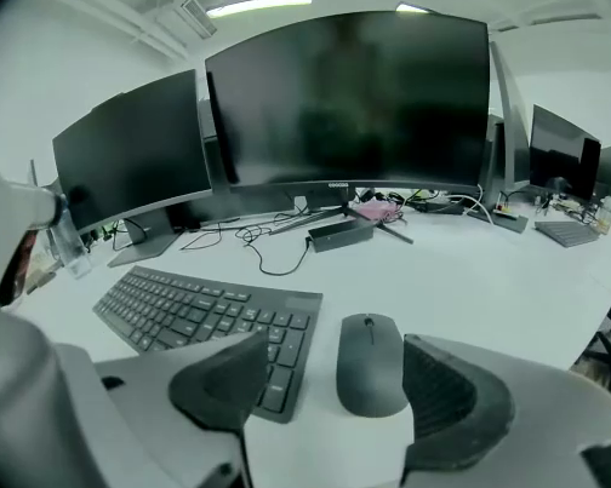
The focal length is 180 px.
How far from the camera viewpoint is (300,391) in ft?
0.44

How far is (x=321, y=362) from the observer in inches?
6.17

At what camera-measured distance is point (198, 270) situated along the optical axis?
0.35m

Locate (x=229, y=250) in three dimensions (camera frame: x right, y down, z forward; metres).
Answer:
(-0.171, 0.013, 0.409)

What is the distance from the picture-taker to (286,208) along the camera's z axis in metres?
0.58

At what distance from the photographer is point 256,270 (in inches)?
12.65

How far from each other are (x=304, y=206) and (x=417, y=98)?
403 mm

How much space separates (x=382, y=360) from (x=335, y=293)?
0.399 ft

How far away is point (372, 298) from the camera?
22.2cm

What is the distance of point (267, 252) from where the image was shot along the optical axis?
14.81 inches

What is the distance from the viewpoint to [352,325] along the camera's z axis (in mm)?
175

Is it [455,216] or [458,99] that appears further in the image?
[455,216]

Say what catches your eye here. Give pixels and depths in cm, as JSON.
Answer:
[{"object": "white table", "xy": [470, 285], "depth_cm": 19.9}, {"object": "black keyboard", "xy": [193, 309], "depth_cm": 21.4}, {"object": "dark grey mouse", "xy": [370, 365], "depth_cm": 12.6}]

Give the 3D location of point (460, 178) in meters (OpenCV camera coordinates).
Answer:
(0.318, -0.143, 0.289)

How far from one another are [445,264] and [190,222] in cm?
70.9

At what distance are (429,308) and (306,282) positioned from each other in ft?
0.58

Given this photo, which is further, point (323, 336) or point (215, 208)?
point (215, 208)

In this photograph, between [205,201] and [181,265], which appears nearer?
[181,265]
